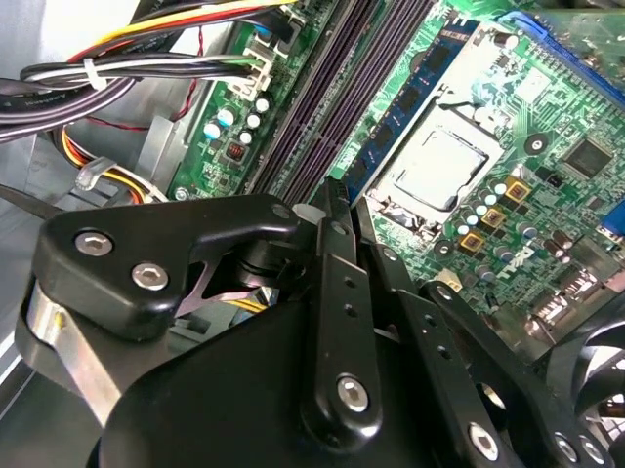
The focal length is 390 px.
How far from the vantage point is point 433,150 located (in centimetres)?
19.4

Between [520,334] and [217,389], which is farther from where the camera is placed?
[520,334]

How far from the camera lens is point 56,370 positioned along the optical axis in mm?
78

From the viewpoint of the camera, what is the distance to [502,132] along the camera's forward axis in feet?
0.635

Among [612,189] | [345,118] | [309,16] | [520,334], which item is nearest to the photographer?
[309,16]

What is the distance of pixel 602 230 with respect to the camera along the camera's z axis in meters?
0.222

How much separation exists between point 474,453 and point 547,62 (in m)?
0.183

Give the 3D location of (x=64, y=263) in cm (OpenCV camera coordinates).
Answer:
(-4.3, 0.6, 6.6)

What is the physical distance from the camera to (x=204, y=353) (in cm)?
6.8

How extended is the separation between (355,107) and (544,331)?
0.612ft

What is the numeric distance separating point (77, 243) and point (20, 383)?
0.156 meters

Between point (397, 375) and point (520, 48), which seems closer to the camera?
point (397, 375)

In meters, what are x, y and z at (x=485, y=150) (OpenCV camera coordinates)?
(0.088, -0.041, 0.194)

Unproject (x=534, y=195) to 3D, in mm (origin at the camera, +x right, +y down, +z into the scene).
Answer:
(124, -20, 213)

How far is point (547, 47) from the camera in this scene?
0.169 metres

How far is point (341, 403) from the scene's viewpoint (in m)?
0.062

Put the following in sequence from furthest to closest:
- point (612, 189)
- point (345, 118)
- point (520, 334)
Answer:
point (520, 334) > point (612, 189) > point (345, 118)

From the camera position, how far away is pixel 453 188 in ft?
0.670

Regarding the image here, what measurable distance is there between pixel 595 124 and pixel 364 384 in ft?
0.657

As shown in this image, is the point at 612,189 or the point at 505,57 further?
the point at 612,189

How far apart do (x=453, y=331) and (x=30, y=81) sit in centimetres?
15.5

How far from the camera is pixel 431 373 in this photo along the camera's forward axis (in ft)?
0.251

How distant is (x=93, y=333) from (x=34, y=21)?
191 mm
